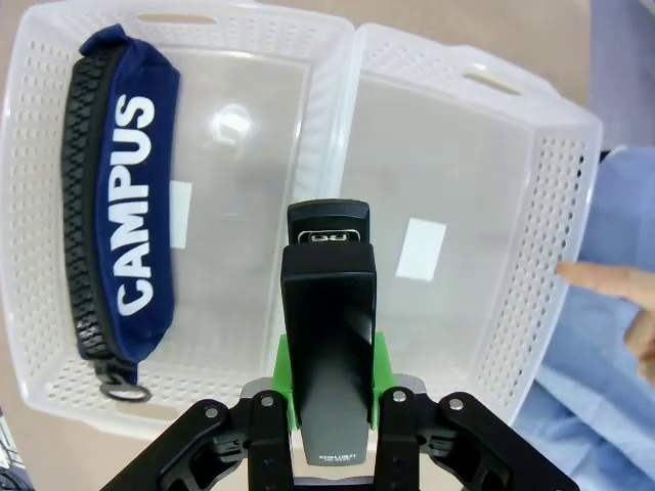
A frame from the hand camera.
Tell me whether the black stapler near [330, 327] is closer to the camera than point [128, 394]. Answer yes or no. Yes
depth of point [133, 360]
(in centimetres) 21.1
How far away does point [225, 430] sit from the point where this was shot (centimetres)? 9.3
